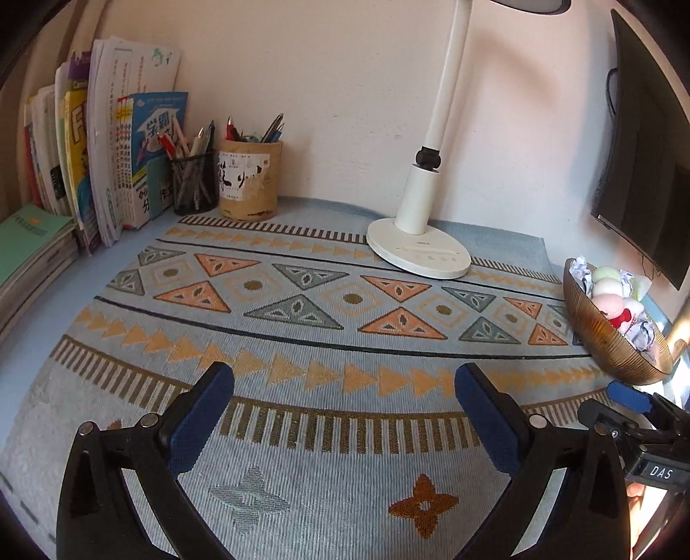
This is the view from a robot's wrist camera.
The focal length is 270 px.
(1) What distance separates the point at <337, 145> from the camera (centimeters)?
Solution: Roughly 39 centimeters.
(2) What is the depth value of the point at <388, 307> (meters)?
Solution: It's about 0.26 meters away.
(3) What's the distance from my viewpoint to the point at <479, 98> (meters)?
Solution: About 0.31 meters from the camera.
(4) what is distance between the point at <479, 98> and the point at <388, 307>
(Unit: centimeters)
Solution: About 39 centimeters apart.
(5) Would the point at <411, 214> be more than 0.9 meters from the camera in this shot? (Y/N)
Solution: N
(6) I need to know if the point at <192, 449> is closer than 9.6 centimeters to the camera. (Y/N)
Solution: Y
